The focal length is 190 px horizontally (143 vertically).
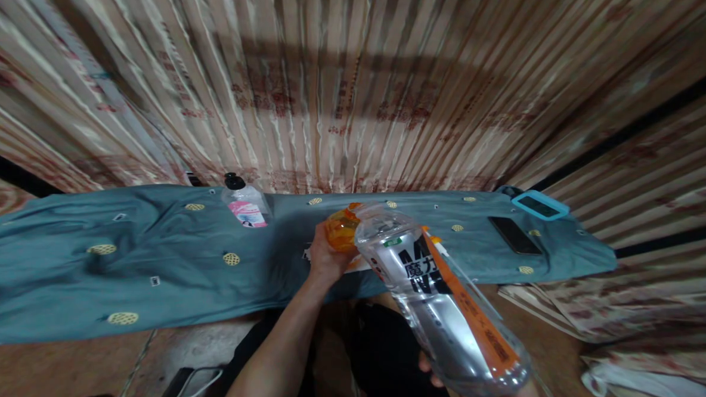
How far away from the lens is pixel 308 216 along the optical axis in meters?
0.52

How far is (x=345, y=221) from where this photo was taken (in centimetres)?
30.8

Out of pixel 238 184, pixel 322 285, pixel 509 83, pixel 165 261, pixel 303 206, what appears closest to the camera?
pixel 322 285

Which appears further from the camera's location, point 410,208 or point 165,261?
point 410,208

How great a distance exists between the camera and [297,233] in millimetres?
478

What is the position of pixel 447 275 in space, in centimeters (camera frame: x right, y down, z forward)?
(9.2, 10.0, 19.3)

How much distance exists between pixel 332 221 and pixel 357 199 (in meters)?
0.30

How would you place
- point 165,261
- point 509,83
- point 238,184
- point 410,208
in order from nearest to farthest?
point 238,184, point 165,261, point 410,208, point 509,83

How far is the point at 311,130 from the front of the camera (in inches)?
32.47

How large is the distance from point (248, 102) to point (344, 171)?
53.3 centimetres

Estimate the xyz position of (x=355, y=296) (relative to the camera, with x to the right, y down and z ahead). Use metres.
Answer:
(0.005, 0.271, 0.397)

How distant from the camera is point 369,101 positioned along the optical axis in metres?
0.78

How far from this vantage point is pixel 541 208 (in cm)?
70.3

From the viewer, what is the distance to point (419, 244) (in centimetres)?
20.1

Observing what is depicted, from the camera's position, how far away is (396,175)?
1029mm

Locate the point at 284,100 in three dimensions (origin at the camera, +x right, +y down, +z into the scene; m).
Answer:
(-0.267, -0.503, 0.726)

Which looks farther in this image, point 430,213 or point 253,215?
point 430,213

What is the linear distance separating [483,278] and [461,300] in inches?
16.12

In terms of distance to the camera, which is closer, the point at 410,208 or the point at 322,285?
the point at 322,285

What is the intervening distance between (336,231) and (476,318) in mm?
206

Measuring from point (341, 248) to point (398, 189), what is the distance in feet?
2.86

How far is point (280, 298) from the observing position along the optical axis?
0.36m

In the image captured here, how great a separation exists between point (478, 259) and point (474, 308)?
1.317 feet
